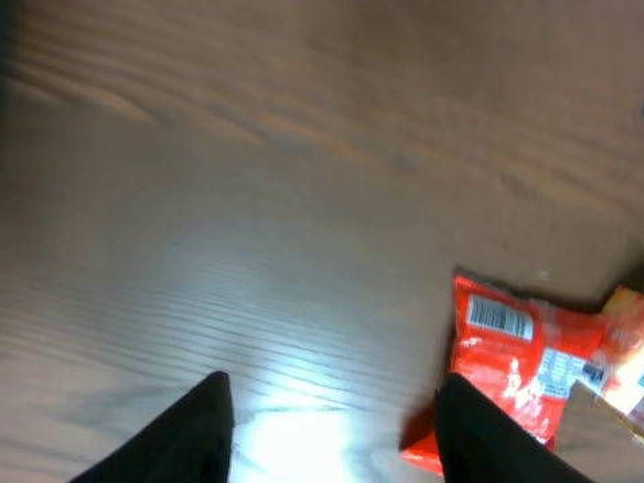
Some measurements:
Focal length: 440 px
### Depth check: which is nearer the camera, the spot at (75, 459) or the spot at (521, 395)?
spot at (521, 395)

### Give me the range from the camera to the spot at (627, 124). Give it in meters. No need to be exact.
0.30

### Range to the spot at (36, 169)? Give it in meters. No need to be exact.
0.30

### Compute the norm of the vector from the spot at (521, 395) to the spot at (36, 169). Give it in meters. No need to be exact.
0.36

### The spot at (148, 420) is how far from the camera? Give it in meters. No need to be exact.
0.33

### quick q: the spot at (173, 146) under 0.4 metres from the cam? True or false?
true

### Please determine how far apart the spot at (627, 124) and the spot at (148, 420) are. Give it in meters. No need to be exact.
0.41

